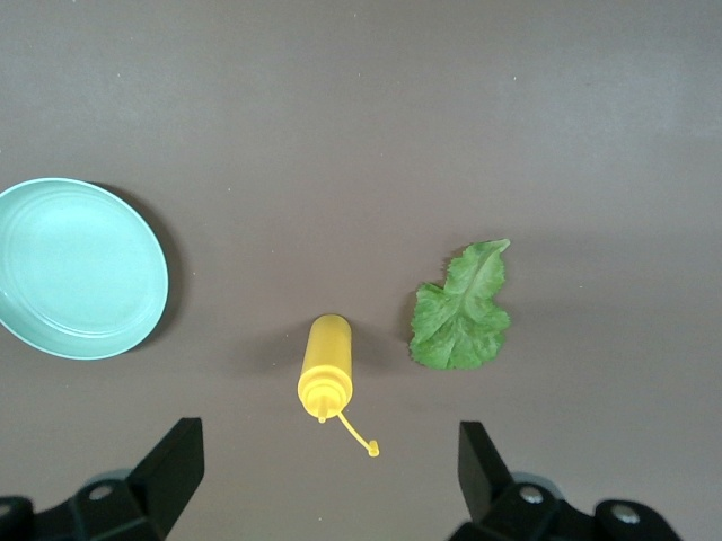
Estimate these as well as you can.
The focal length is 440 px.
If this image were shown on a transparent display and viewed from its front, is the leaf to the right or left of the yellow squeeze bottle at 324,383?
Right.
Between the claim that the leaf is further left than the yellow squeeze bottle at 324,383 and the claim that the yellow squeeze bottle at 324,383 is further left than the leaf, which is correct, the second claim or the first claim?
The second claim.
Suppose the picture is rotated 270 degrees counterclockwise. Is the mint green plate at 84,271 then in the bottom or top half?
Top.
